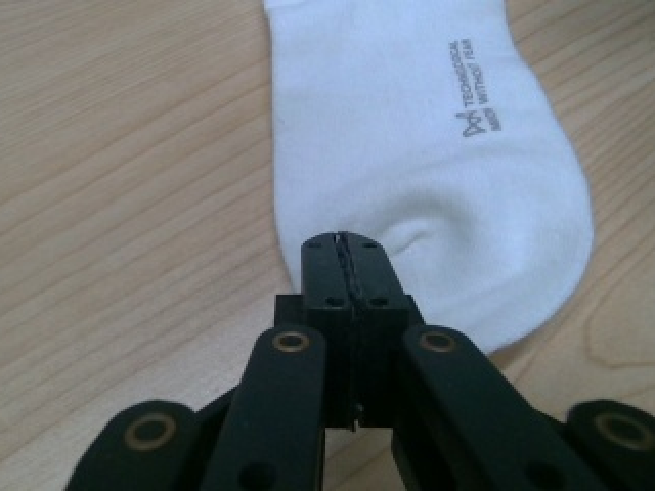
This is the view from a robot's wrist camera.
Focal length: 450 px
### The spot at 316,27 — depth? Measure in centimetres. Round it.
15 cm.

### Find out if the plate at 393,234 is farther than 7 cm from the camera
No plate in view.

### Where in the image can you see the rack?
No rack in view.

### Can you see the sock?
Yes.

